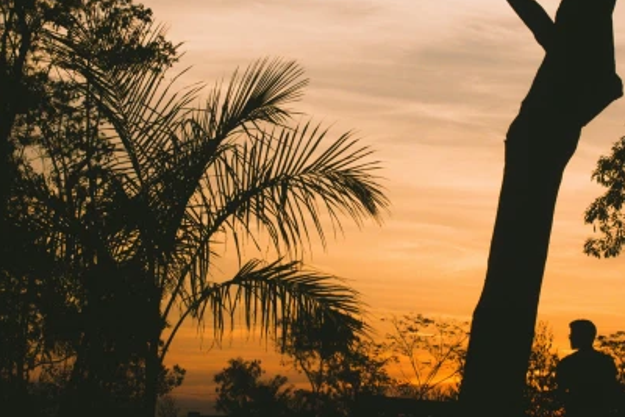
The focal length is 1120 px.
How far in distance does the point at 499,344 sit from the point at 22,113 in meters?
11.4

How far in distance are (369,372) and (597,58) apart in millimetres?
10528

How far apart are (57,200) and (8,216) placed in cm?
45

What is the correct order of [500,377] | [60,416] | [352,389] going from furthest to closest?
[352,389] → [60,416] → [500,377]

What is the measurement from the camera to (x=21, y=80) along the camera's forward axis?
16.8 meters

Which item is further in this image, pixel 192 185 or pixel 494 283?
pixel 192 185

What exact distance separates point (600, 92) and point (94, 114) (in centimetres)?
945

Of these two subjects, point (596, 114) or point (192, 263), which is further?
point (192, 263)

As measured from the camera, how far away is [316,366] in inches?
781

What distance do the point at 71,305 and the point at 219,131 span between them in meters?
2.02

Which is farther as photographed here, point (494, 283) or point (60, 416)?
point (60, 416)

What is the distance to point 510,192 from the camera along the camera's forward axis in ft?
22.5

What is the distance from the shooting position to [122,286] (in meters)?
9.52

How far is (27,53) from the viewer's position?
57.6 ft

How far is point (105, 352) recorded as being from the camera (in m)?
9.85

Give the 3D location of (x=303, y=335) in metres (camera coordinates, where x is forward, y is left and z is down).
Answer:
(9.11, 0.07, 1.02)

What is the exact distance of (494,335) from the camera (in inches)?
263

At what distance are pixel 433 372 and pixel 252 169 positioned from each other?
6.97m

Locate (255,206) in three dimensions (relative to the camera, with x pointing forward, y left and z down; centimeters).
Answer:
(985, 50, -2)

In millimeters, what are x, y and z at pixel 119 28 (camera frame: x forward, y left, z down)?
(16906, 2895, -2702)

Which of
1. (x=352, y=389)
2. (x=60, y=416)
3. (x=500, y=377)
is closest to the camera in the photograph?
(x=500, y=377)

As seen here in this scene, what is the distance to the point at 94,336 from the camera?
961 cm

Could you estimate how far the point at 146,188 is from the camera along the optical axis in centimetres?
986
